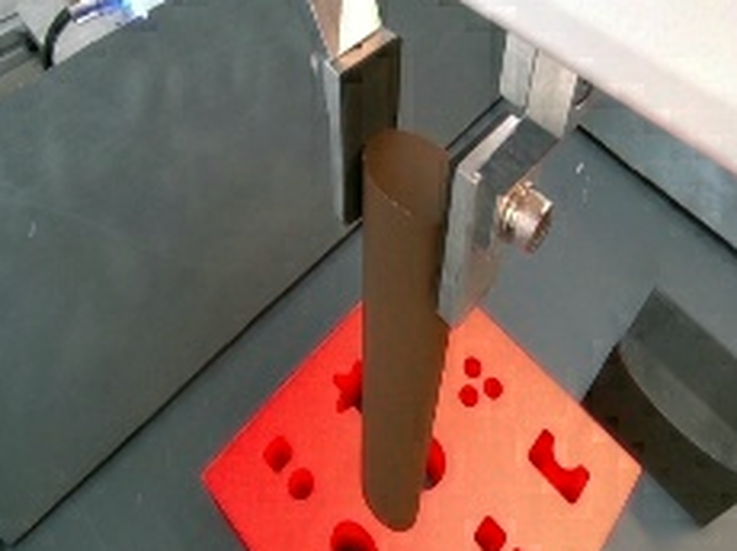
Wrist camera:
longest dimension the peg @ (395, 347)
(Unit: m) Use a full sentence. At full length, the peg @ (395, 347) measures close to 0.160m.
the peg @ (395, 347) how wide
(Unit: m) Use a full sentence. The true width of the peg @ (395, 347) is 0.030m.
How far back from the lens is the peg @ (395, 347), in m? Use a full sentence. The z-distance from the camera to the peg @ (395, 347) is 0.172m.
